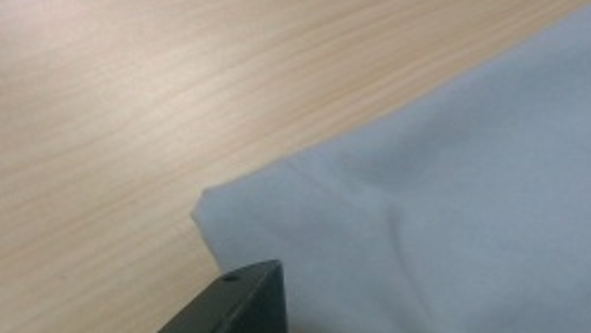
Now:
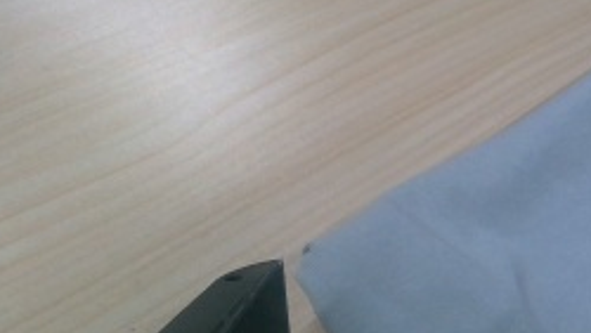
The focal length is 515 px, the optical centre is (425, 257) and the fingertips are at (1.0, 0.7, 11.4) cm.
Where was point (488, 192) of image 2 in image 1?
[373, 154]
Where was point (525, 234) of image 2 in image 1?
[408, 189]
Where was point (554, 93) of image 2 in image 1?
[452, 80]
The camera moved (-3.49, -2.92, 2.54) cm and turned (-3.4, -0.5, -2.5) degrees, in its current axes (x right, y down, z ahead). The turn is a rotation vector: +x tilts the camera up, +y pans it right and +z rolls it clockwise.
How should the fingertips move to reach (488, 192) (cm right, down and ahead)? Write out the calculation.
Same point in image 1: (373, 154)
Lens distortion: small
Corrected for the turn = (373, 154) rotated by (3.4, 0.5, 2.5) degrees = (382, 120)
Disparity in x = 382 - 488 = -106 px
Pixels from centre = 382 - 425 = -43 px
Depth = (focal length * move right - pixels from centre * move ahead) / disparity = (515 * (-3.49) - (-43) * 2.54) / (-106) = (-1797.35 - (-109.22)) / (-106) = -1688.13 / (-106) = 15.9 cm
Right of the camera = (x - centre x) * depth / focal length = (488 - 425) * 15.9 / 515 = 1.9 cm
Down from the camera = (y - centre y) * depth / focal length = (192 - 257) * 15.9 / 515 = -2.0 cm
Offset = (right, down, depth) - fingertips = (1.9, -2.0, 15.9) - (1.0, 0.7, 11.4) = (0.9, -2.7, 4.5) cm
Between the fingers? no
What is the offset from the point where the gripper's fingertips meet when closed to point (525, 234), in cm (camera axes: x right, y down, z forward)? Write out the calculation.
Same point in image 1: (408, 189)
Lens distortion: small
Corrected for the turn = (408, 189) rotated by (3.4, 0.5, 2.5) degrees = (416, 157)
Disparity in x = 416 - 525 = -109 px
Pixels from centre = 416 - 425 = -9 px
Depth = (focal length * move right - pixels from centre * move ahead) / disparity = (515 * (-3.49) - (-9) * 2.54) / (-109) = (-1797.35 - (-22.86)) / (-109) = -1774.49 / (-109) = 16.3 cm
Right of the camera = (x - centre x) * depth / focal length = (525 - 425) * 16.3 / 515 = 3.2 cm
Down from the camera = (y - centre y) * depth / focal length = (234 - 257) * 16.3 / 515 = -0.7 cm
Offset = (right, down, depth) - fingertips = (3.2, -0.7, 16.3) - (1.0, 0.7, 11.4) = (2.2, -1.4, 4.9) cm
Between the fingers? no
